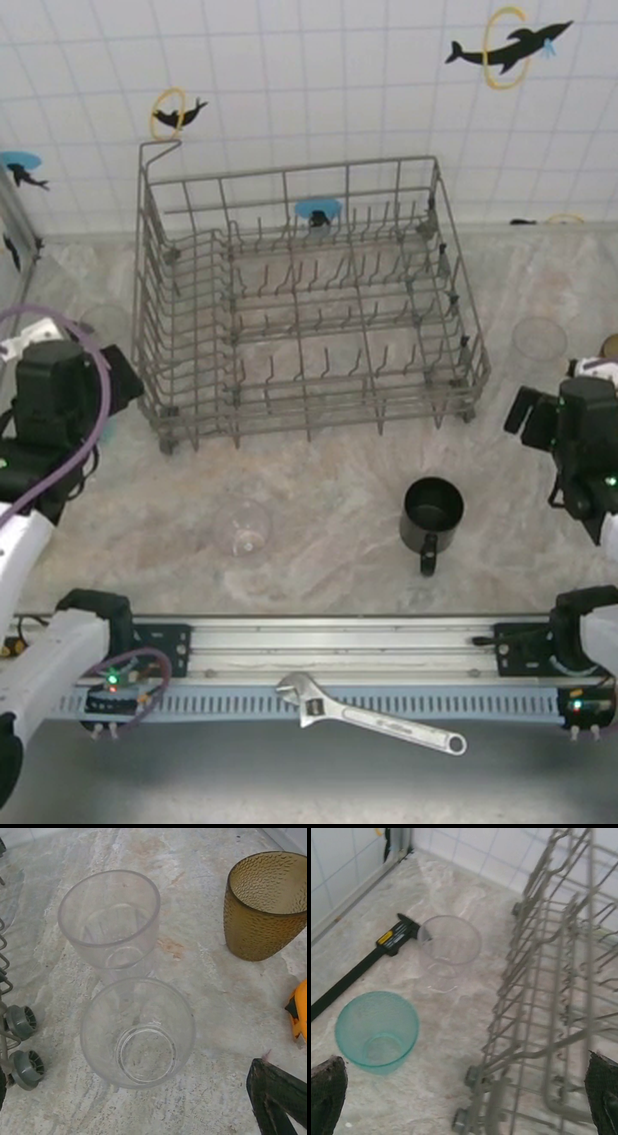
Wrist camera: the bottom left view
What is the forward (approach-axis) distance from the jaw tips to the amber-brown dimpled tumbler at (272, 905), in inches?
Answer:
Around 7.2 in to go.
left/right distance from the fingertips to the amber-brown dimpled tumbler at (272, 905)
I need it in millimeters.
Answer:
Looks like 145 mm to the right.
